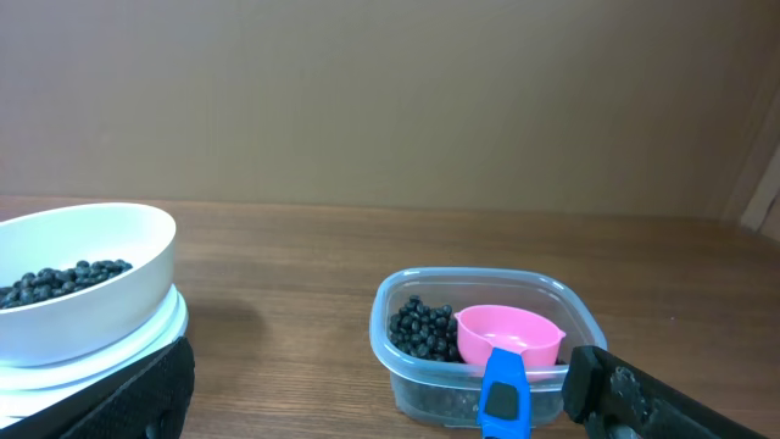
### What is the lateral distance, with direction, from the gripper tips to the bowl at pixel (57, 328) in mm?
Left by 213 mm

### How far should the hand move laterally to line up with the pink scoop at pixel (507, 328) in mm?
Right by 97 mm

### Given the gripper's current pointing direction, how far ahead of the fingertips is the bowl at pixel (57, 328) in mm?
Approx. 128 mm

